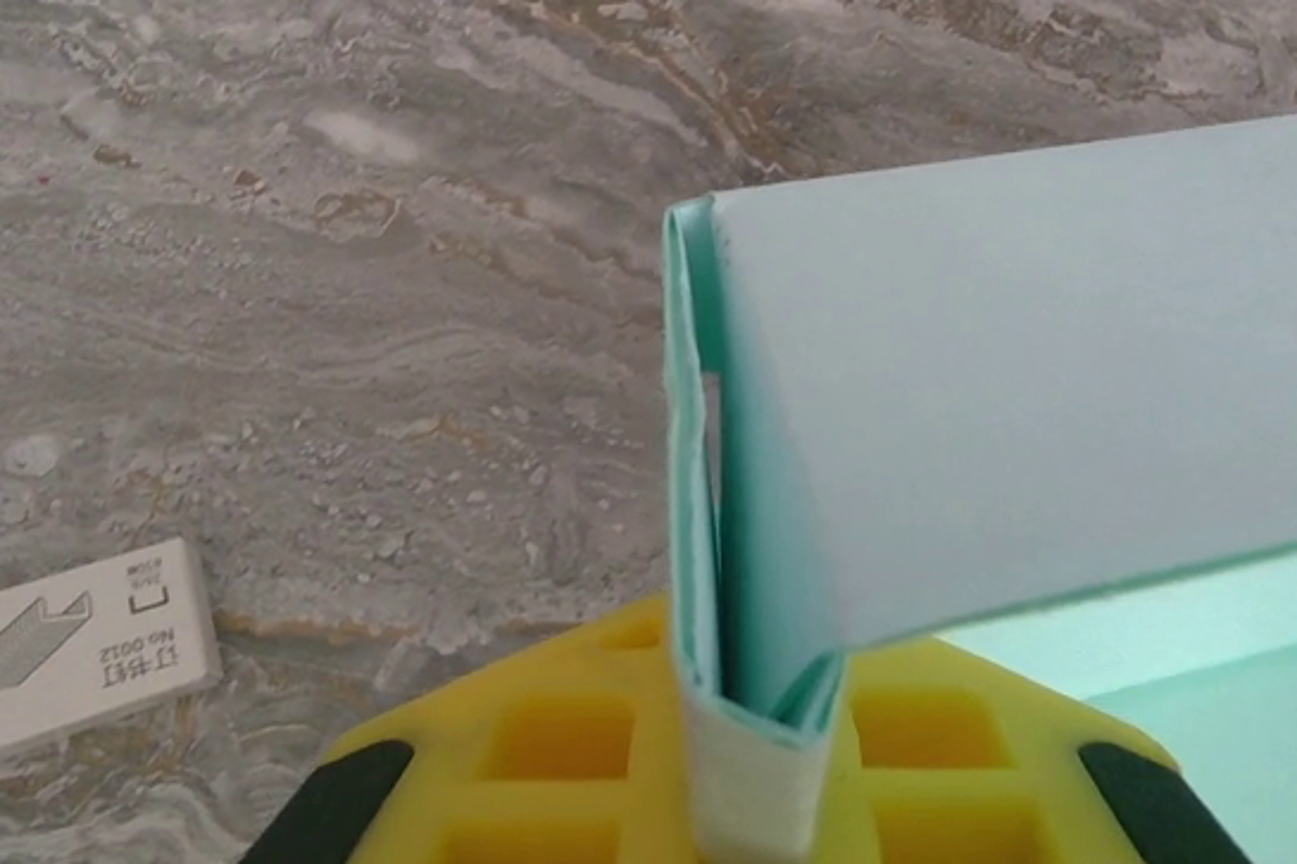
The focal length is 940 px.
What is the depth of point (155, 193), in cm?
24.8
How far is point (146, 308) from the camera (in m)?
0.23
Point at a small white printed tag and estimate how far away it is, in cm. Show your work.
Location: (79, 643)
Opposite edges: (52, 576), (96, 717)
Apparent size = sqrt((96 - 52)**2 + (717 - 576)**2) = 148 px
True size ~ 3.0 cm
Depth = focal length * true size / apparent size = 940 * 3.0 / 148 = 19.1 cm
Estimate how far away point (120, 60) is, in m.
0.26
